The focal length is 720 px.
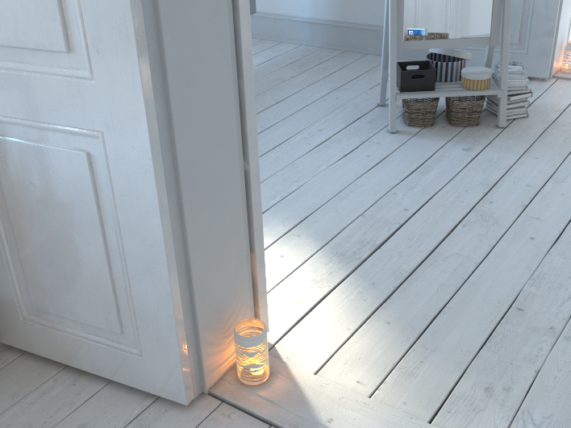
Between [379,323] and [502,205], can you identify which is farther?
[502,205]

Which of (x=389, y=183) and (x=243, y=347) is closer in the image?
(x=243, y=347)

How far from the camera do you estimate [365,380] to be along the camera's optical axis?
76.6 inches

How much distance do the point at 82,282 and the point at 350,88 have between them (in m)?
2.58

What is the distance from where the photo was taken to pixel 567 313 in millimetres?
2179

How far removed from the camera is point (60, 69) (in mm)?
1514

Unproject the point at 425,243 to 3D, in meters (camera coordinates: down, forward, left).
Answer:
(0.10, 2.57, -0.50)

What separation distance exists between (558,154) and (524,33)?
107cm

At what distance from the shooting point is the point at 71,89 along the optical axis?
152cm

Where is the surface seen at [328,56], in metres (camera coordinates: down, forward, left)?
(-1.01, 4.62, -0.27)

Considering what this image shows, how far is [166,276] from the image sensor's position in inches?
65.2

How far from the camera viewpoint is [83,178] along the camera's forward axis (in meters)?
1.63

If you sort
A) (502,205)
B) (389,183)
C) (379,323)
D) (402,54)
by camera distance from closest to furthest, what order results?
(379,323) → (502,205) → (389,183) → (402,54)

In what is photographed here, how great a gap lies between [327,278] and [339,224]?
1.21ft

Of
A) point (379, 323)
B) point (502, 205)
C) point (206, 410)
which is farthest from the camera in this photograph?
point (502, 205)

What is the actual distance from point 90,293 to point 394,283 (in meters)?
1.01

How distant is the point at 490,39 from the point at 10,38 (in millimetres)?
2477

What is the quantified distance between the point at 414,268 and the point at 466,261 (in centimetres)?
19

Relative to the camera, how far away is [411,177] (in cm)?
303

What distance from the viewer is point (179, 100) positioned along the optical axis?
154 cm

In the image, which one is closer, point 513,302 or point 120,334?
point 120,334

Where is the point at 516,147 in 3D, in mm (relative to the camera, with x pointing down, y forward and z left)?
(-296, 3256, -1036)

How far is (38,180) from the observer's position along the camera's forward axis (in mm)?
1701
